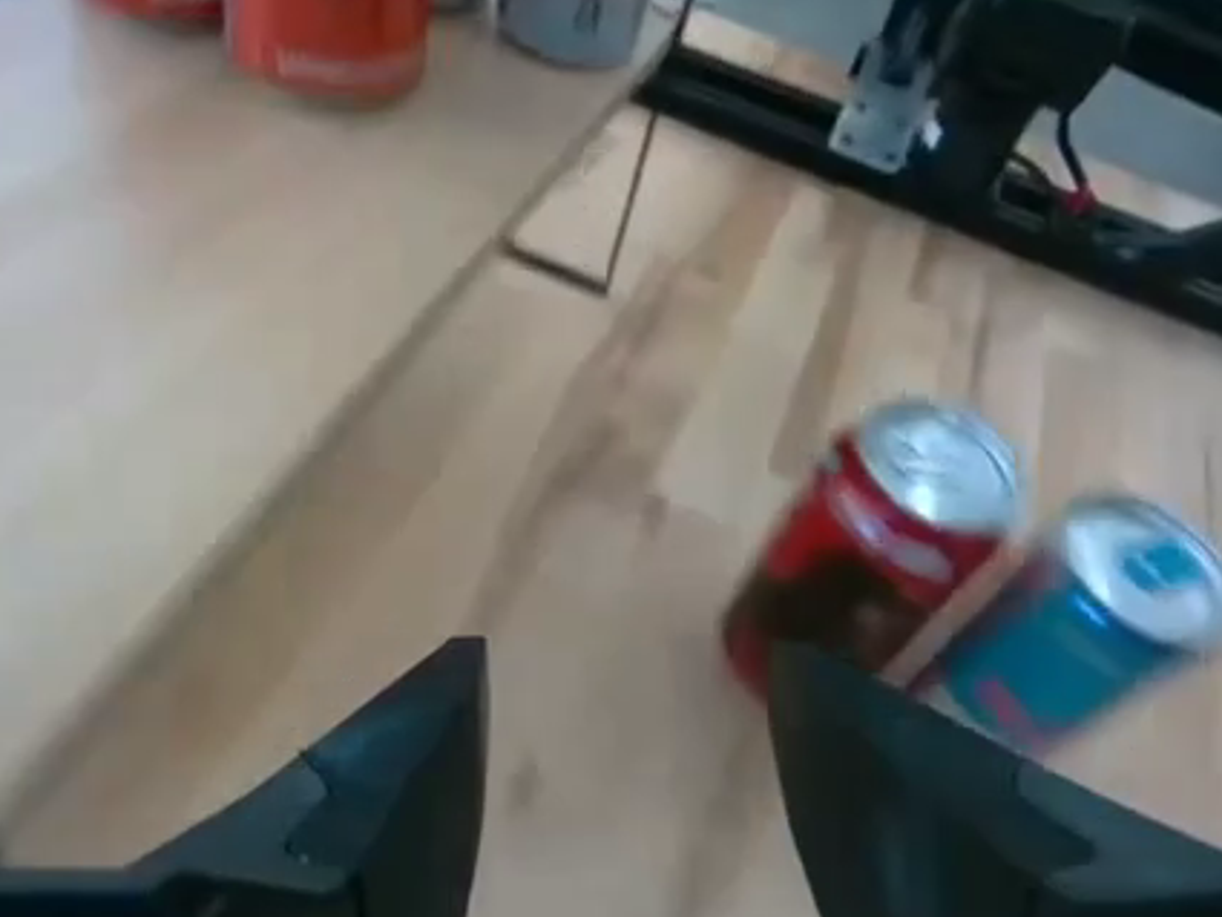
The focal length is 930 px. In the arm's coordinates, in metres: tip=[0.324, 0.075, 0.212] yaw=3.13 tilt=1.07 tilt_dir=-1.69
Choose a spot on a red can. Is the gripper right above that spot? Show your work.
Red can: at (869, 553)
Where the gripper would land: below the picture
Error right in the picture ≈ 0.110 m
Error up in the picture ≈ 0.120 m
Picture right, in the arm's axes = (cos(yaw), sin(yaw)) = (cos(3.13), sin(3.13)) = (-1.000, 0.012)
Picture up, in the arm's axes = (-sin(yaw), cos(yaw)) = (-0.012, -1.000)
Move = error right × picture right + error up × picture up = 0.110 × (-1.000, 0.012) + 0.120 × (-0.012, -1.000) = (-0.111, -0.119) m
New position = tip + move = (0.324, 0.075) + (-0.111, -0.119) = (0.213, -0.044) m
Distance to move = √((-0.111)² + (-0.119)²) = 0.163 m
Lined up (within 0.02 m)? 0.163 ≥ 0.02, so no
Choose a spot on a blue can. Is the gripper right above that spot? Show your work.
Blue can: at (1073, 613)
Where the gripper would land: below the picture
Error right in the picture ≈ 0.156 m
Error up in the picture ≈ 0.091 m
Picture right, in the arm's axes = (cos(yaw), sin(yaw)) = (cos(3.13), sin(3.13)) = (-1.000, 0.012)
Picture up, in the arm's axes = (-sin(yaw), cos(yaw)) = (-0.012, -1.000)
Move = error right × picture right + error up × picture up = 0.156 × (-1.000, 0.012) + 0.091 × (-0.012, -1.000) = (-0.157, -0.089) m
New position = tip + move = (0.324, 0.075) + (-0.157, -0.089) = (0.167, -0.014) m
Distance to move = √((-0.157)² + (-0.089)²) = 0.180 m
Lined up (within 0.02 m)? 0.180 ≥ 0.02, so no
